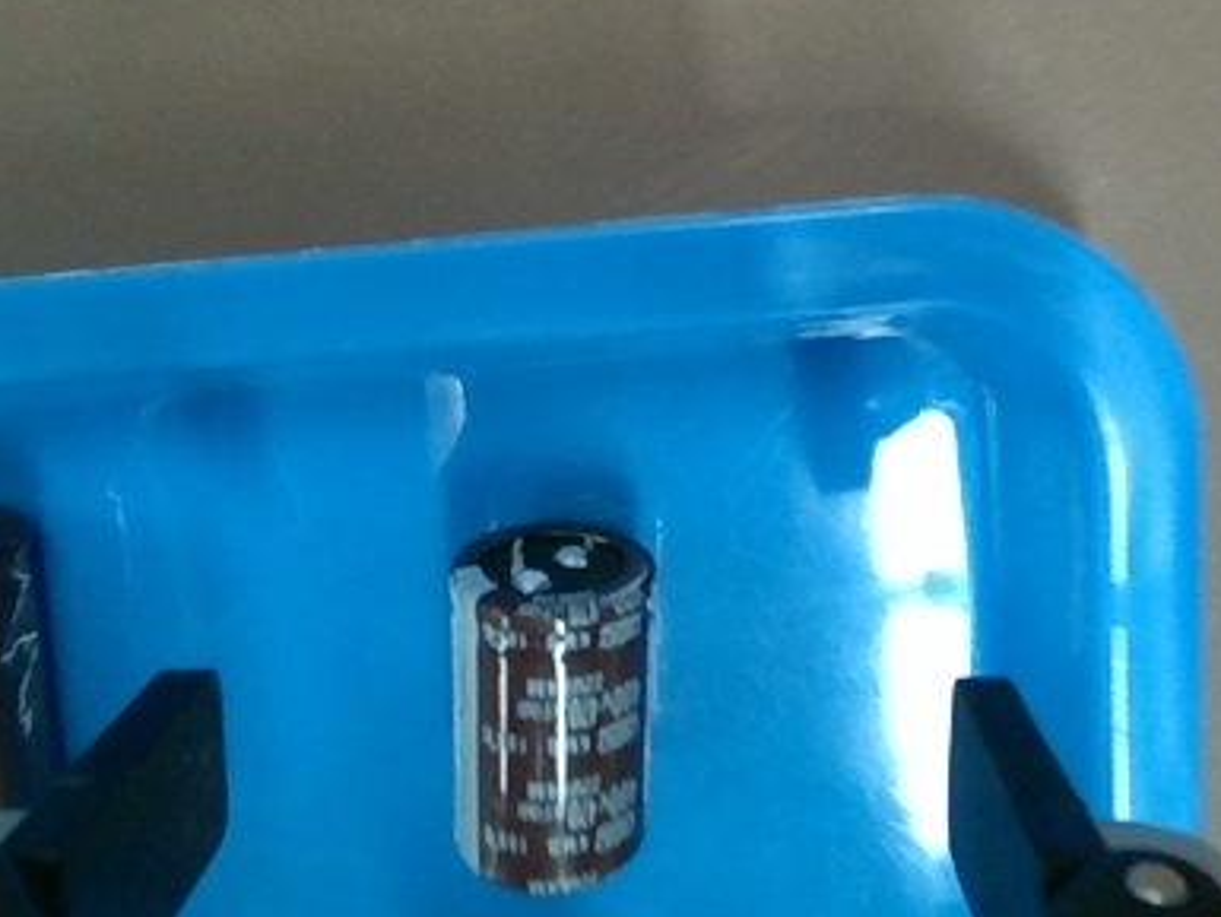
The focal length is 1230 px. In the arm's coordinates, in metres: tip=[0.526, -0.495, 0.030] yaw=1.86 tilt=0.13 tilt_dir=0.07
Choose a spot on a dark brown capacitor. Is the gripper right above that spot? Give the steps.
Dark brown capacitor: pixel (550, 598)
Where the gripper would land: (591, 709)
Gap right in the picture ≈ -0.006 m
Gap up in the picture ≈ 0.016 m
Picture right, in the arm's axes = (cos(yaw), sin(yaw)) = (cos(1.86), sin(1.86)) = (-0.285, 0.958)
Picture up, in the arm's axes = (-sin(yaw), cos(yaw)) = (-0.958, -0.285)
Move = gap right × picture right + gap up × picture up = -0.006 × (-0.285, 0.958) + 0.016 × (-0.958, -0.285) = (-0.014, -0.010) m
New position = tip + move = (0.526, -0.495) + (-0.014, -0.010) = (0.512, -0.505) m
Length of the move = √((-0.014)² + (-0.010)²) = 0.017 m
Lined up (within 0.02 m)? 0.017 < 0.02, so yes
